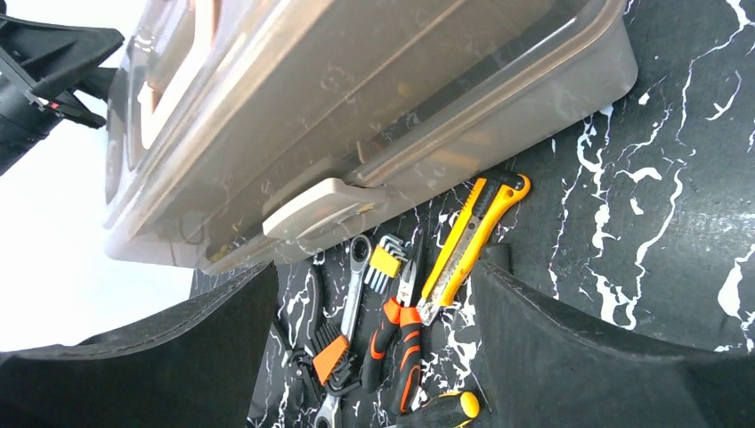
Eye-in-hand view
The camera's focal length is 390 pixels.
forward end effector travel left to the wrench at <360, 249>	15.6cm
